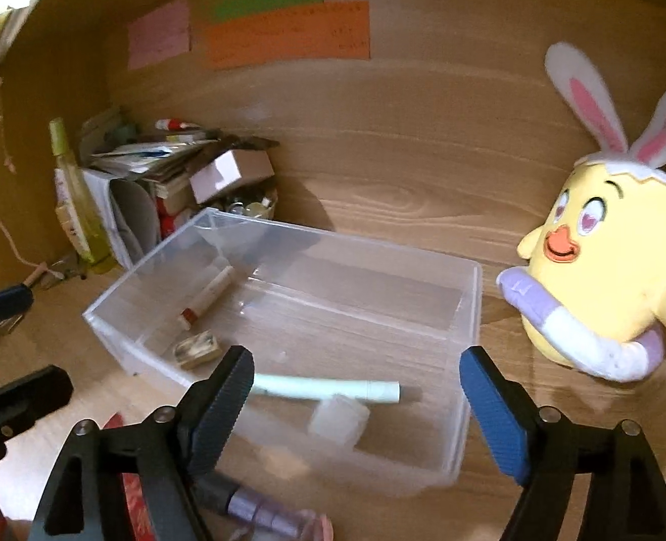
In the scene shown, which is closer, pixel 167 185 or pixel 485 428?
pixel 485 428

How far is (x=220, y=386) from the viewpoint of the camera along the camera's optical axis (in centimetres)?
8.5

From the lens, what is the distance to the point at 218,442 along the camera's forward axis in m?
0.075

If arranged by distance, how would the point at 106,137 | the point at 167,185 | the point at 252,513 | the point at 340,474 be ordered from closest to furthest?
1. the point at 252,513
2. the point at 340,474
3. the point at 167,185
4. the point at 106,137

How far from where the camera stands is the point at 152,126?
0.398 m

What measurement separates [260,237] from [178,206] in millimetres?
141

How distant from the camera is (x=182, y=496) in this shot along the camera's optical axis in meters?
0.045

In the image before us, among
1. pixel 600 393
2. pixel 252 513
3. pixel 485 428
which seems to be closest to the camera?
pixel 485 428

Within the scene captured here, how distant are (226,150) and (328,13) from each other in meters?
0.184

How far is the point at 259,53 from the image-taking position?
28.5 centimetres

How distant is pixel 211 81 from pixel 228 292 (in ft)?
0.880

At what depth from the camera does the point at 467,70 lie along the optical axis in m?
0.227

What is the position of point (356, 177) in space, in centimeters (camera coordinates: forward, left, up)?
(34.0, -2.6, 10.5)

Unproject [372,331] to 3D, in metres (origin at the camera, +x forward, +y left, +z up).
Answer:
(0.269, -0.034, -0.053)

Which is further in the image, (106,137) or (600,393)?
(106,137)

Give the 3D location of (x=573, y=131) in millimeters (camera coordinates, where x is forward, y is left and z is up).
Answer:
(211, -229, 136)

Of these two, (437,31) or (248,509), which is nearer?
(248,509)

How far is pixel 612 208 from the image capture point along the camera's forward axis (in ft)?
0.466

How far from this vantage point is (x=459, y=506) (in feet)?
0.472

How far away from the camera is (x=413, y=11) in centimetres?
20.8

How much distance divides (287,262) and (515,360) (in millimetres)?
226

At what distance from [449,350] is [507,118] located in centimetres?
22.5

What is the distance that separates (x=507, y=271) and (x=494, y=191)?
10.1cm
